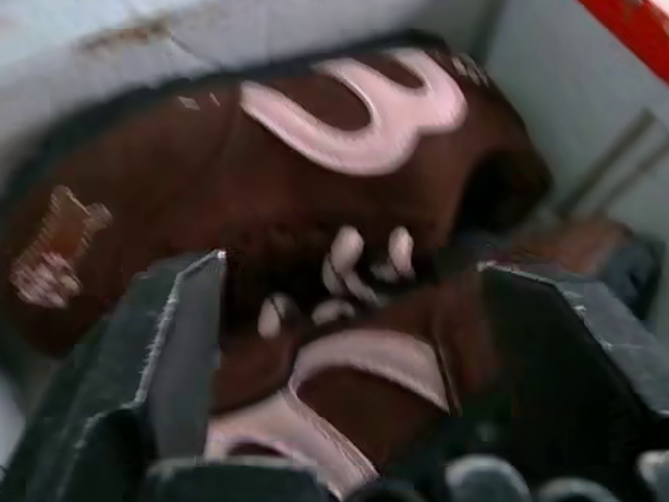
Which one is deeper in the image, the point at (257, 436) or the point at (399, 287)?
point at (399, 287)
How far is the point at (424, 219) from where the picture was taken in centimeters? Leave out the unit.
16.6
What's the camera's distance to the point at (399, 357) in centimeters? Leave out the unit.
14.1
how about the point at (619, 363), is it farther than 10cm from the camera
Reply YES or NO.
NO
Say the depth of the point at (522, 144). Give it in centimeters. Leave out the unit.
19.0
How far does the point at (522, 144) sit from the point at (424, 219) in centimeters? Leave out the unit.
4.9
